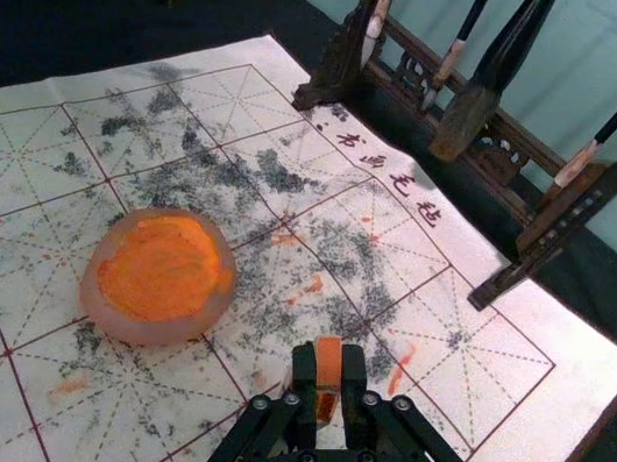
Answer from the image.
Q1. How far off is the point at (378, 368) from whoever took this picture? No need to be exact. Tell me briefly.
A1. Relative to the camera, the point at (378, 368) sits at a depth of 12in.

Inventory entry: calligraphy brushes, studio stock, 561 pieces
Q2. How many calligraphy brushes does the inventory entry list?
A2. 561 pieces

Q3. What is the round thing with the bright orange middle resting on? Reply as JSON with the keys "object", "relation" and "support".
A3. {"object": "round thing with the bright orange middle", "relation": "on", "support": "pale mat"}

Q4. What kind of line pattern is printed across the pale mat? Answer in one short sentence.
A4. It has a grid of dark red squares, with fainter dashed lines crossing inside them.

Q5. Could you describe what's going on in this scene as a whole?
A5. A robot gripper holds a small orange-coloured piece over a pale calligraphy mat covered in dark and orange smudges. A round dish with an orange middle sits on the left, and brushes hang from a dark carved rack at the upper right. The wall behind the rack is a pale blue-green.

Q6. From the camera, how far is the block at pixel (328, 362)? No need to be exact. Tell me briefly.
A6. The depth of the block at pixel (328, 362) is 6in.

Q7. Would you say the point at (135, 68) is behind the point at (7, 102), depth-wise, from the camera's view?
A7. yes

